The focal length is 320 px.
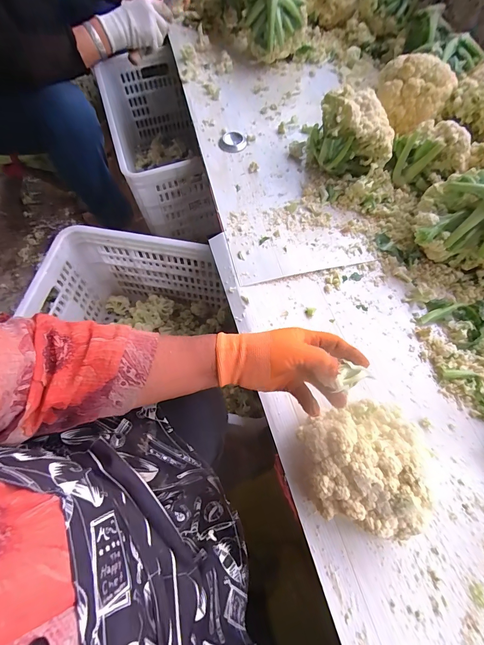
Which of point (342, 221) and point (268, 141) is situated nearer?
point (342, 221)

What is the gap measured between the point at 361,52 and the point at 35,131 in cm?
84.3

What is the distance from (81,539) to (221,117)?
0.837m

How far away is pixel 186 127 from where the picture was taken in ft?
3.899

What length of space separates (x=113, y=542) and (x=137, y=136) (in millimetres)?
1264

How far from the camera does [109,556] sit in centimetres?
22.5

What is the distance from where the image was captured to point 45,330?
0.311 meters

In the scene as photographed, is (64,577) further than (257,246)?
No

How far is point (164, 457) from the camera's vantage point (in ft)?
1.230

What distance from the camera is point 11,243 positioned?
1030 millimetres

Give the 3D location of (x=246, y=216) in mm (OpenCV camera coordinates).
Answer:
(8, -213, 643)

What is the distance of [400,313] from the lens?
56.1cm

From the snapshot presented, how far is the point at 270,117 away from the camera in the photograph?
0.769 meters

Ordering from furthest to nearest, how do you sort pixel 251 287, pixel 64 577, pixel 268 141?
pixel 268 141
pixel 251 287
pixel 64 577

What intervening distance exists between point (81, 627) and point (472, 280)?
2.257 feet

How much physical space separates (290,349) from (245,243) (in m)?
0.323

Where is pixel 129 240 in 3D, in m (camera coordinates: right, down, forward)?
(-0.245, -0.179, 0.702)

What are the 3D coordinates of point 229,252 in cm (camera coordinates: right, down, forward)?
(-2.3, -13.1, 60.2)

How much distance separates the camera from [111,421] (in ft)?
1.254

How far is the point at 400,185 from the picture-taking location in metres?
0.649

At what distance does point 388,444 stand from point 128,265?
26.61 inches

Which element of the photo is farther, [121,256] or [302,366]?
[121,256]

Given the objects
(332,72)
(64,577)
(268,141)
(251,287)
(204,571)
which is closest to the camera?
(64,577)
